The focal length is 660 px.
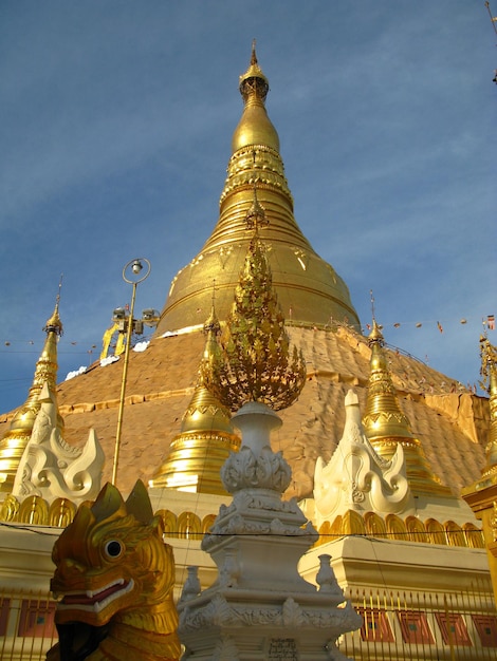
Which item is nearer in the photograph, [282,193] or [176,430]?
[176,430]

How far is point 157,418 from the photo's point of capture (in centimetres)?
1791

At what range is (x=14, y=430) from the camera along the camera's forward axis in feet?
39.5

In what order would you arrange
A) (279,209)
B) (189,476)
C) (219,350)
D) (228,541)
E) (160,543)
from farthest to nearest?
(279,209), (189,476), (219,350), (228,541), (160,543)

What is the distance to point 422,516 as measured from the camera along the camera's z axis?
970 centimetres

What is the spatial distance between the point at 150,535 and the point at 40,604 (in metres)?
3.84

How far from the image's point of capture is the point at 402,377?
2177cm

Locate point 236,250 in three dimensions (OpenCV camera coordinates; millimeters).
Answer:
(-505, -3313, 27250)

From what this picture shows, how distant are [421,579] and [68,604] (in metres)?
5.24

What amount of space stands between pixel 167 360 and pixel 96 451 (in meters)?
12.5

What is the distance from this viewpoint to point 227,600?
14.3 ft

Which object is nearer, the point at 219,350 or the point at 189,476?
the point at 219,350

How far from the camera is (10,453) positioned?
11.5 meters

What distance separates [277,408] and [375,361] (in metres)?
9.27

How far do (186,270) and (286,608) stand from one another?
25.1m

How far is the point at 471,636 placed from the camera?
7.17 meters

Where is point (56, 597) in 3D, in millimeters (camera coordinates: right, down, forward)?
(-1116, 1552, 3816)

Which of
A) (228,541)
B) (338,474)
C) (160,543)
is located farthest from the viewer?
(338,474)

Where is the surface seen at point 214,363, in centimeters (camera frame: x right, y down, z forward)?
(-30, 29, 577)

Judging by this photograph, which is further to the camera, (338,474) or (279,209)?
(279,209)

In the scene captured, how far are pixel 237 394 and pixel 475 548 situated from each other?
15.2ft

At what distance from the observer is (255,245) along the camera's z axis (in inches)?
251

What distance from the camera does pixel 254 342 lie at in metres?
5.64
